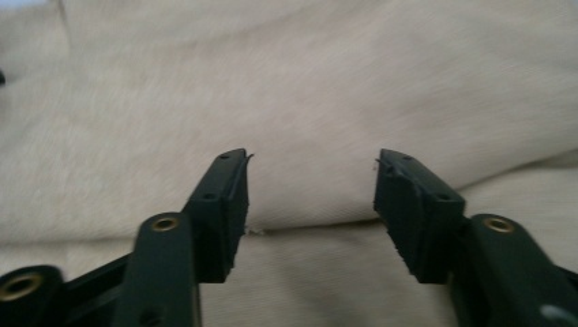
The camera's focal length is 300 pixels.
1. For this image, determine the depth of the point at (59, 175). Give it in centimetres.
Close to 14.6 centimetres.
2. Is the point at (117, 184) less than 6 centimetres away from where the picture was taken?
No.
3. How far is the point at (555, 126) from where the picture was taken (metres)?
It's 0.150 metres away.
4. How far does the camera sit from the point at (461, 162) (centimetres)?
Depth: 14.1 centimetres.
